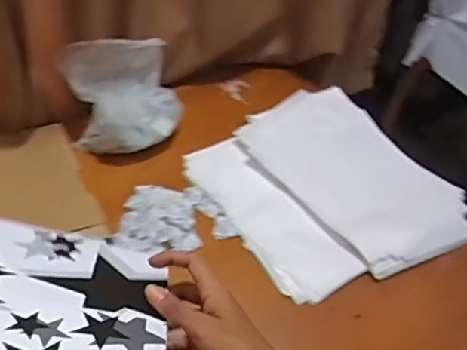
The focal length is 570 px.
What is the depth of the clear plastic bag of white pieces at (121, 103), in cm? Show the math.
Edges: (65, 48), (174, 131)
True size ≈ 25.1 cm
Apparent size = √((174 - 65)² + (131 - 48)²) = 137 px
Distance from the camera = focal length × true size / apparent size = 570 × 25.1 / 137 = 104.4 cm
